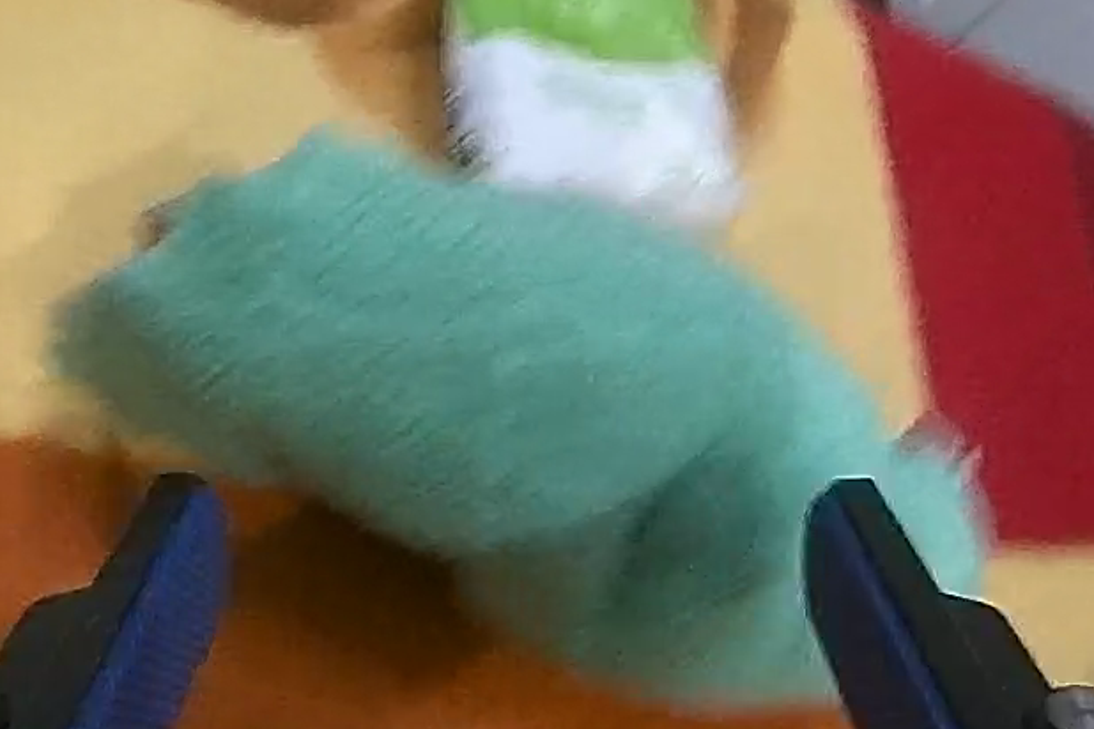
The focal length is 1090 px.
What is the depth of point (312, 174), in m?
0.12
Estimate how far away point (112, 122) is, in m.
0.17
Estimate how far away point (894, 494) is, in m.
0.14
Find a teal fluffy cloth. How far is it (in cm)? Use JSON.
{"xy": [542, 393], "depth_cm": 12.5}
